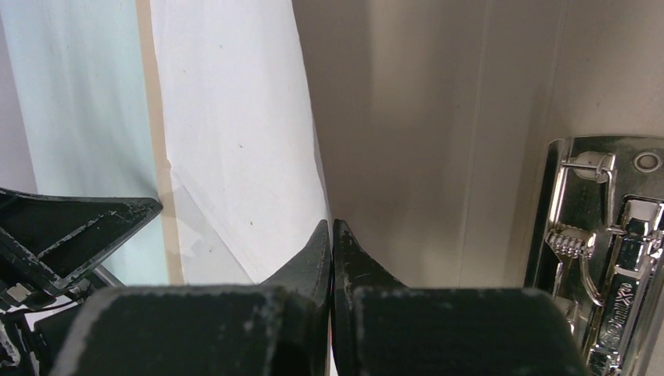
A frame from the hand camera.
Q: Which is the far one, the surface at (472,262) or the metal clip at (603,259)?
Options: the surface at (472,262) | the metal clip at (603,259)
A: the surface at (472,262)
